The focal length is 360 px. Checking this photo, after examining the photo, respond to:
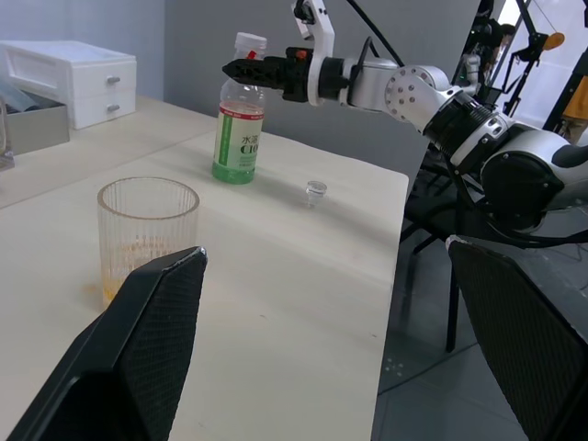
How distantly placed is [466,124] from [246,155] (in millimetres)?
280

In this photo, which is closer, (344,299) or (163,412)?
(163,412)

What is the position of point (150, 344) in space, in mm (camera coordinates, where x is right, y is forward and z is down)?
(-25, 65, 23)

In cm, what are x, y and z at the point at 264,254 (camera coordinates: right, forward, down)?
(-2.8, 38.6, 3.9)

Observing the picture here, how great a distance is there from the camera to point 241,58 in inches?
18.19

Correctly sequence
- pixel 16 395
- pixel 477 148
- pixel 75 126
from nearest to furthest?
pixel 16 395
pixel 477 148
pixel 75 126

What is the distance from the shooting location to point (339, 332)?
0.31 meters

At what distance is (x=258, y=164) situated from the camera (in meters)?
0.60

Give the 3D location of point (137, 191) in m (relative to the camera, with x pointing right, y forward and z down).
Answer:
(-0.117, 0.279, -0.020)

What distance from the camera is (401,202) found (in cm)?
58.1

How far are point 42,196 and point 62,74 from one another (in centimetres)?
24.3

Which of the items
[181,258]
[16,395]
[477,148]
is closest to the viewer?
[181,258]

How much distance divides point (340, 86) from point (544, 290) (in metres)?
0.39

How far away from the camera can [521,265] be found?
72 mm

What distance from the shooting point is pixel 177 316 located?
0.08m

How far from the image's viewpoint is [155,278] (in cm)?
7.3

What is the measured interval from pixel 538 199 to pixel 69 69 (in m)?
0.62

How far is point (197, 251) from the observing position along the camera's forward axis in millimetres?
94

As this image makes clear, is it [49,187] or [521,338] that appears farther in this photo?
[49,187]

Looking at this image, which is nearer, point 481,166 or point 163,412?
point 163,412

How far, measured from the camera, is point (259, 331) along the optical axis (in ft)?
0.96

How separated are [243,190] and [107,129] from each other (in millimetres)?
276

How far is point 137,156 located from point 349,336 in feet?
1.31
